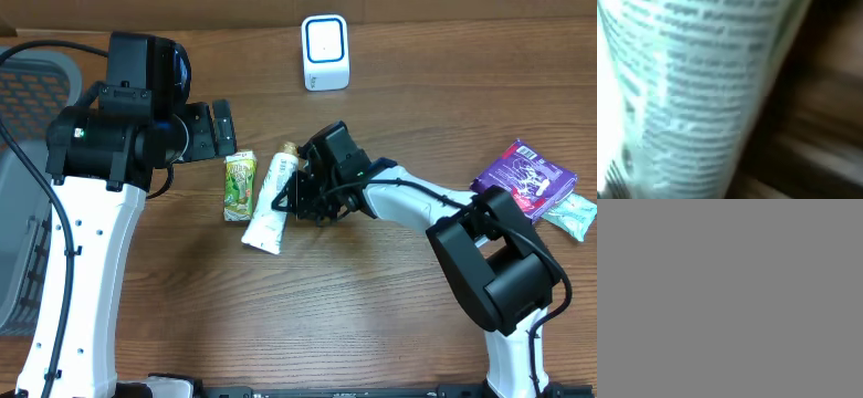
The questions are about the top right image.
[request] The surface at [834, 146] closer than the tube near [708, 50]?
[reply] no
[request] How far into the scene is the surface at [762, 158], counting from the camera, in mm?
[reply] 103 mm
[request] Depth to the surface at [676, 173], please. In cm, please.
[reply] 7.2 cm
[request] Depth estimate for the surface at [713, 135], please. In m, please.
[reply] 0.068 m
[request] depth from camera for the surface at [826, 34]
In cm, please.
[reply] 8.2 cm
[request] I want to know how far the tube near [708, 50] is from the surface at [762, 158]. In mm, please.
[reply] 53 mm
